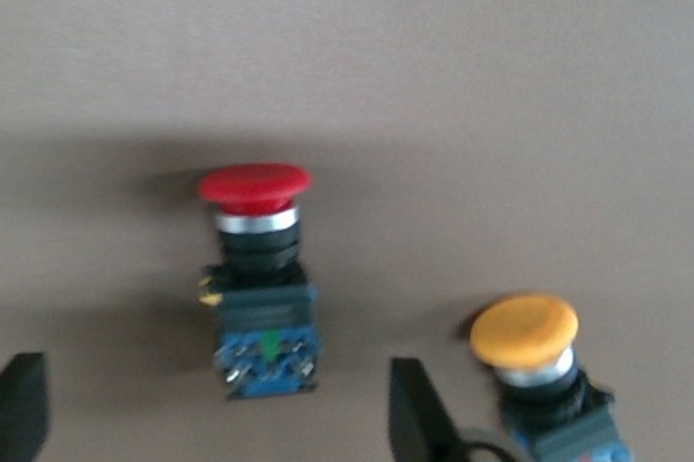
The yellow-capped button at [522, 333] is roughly 3.7cm across.
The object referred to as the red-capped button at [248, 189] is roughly 3.8cm long.
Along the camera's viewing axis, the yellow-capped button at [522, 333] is 23.5cm out.
